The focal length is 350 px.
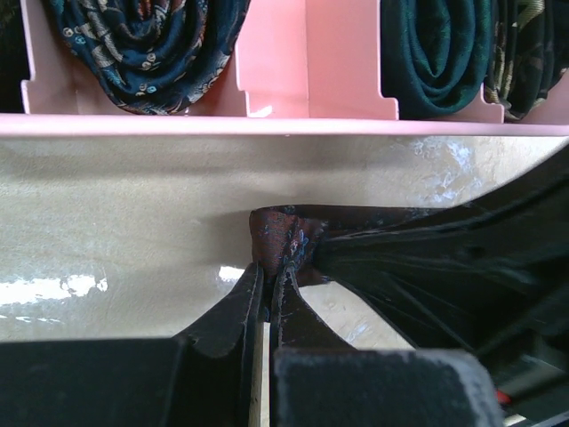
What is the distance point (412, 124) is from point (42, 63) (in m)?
0.12

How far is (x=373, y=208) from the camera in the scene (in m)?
0.23

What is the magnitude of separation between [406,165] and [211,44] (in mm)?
158

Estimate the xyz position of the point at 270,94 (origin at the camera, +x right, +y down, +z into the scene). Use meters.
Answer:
(-0.011, -0.067, 0.191)

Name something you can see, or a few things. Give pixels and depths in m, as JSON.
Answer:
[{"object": "dark green fabric coil", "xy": [436, 53], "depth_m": 0.153}, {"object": "navy patterned coil", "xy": [141, 44], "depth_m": 0.114}]

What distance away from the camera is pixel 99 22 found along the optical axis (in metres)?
0.11

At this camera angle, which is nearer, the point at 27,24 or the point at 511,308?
the point at 27,24

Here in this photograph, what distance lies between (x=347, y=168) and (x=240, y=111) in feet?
0.37

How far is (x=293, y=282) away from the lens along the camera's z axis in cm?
12.2

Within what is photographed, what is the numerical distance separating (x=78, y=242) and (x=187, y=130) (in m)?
0.10

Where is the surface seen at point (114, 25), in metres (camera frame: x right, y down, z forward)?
(-0.056, -0.061, 0.110)

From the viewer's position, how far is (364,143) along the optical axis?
0.720ft

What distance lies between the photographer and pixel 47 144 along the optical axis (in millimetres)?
155

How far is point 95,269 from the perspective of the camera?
0.17 metres

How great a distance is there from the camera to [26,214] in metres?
0.15

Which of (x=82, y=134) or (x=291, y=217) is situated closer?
(x=82, y=134)

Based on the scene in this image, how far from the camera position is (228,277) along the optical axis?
0.19 metres

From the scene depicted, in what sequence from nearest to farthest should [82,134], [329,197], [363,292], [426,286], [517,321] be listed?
[82,134], [517,321], [426,286], [363,292], [329,197]
